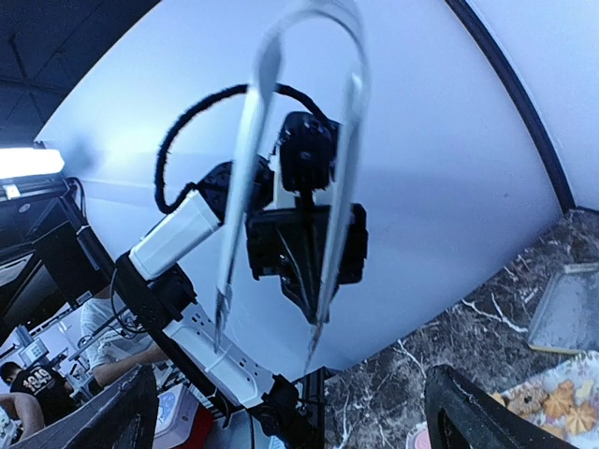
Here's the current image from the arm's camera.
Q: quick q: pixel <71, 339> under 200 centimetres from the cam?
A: No.
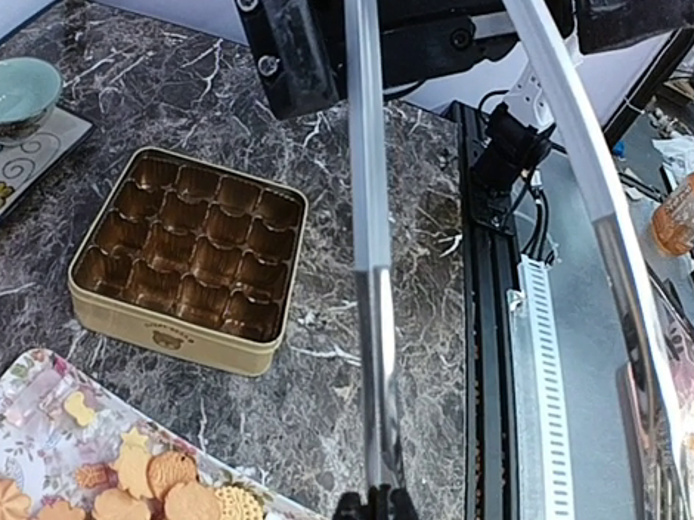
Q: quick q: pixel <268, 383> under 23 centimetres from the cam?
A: No.
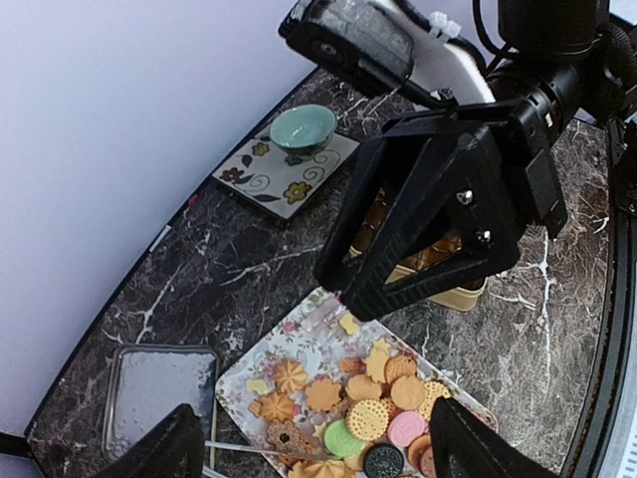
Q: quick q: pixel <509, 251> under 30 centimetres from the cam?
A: Yes.
